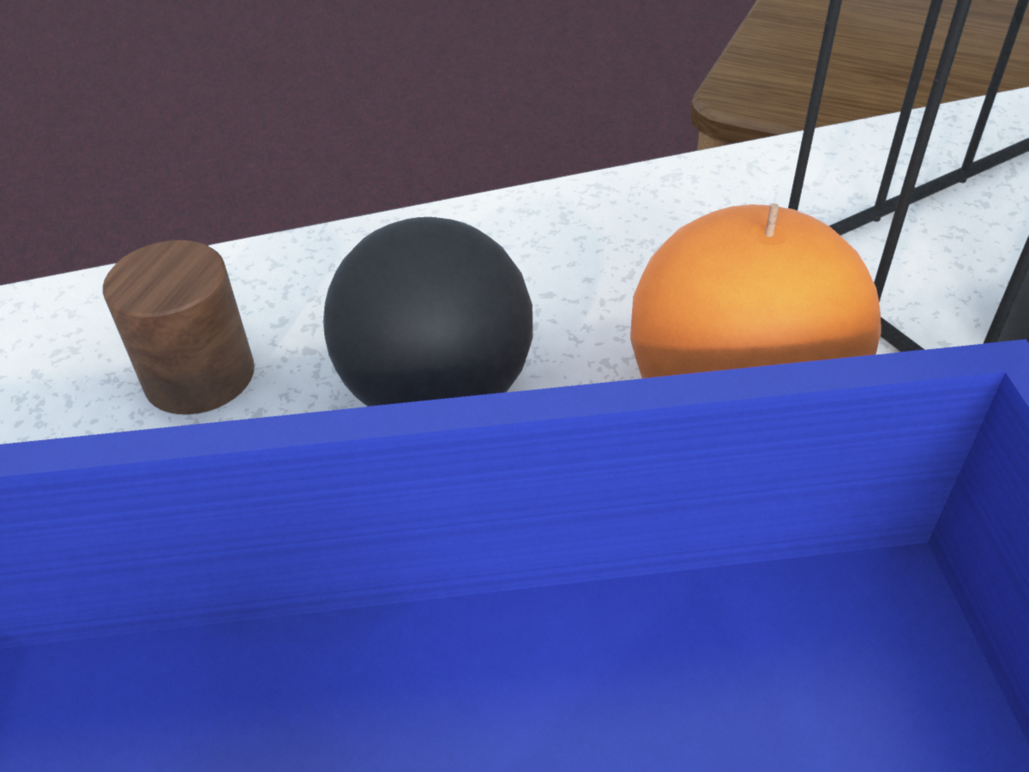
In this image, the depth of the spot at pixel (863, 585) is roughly 28.8 centimetres.
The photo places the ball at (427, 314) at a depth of 29.2 centimetres.
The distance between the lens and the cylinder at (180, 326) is 32.0 centimetres.
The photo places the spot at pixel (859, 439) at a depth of 25.9 centimetres.
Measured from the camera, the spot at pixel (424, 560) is 27.4 centimetres away.
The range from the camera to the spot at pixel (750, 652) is 27.4 centimetres.
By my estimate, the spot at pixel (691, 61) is 199.7 centimetres from the camera.
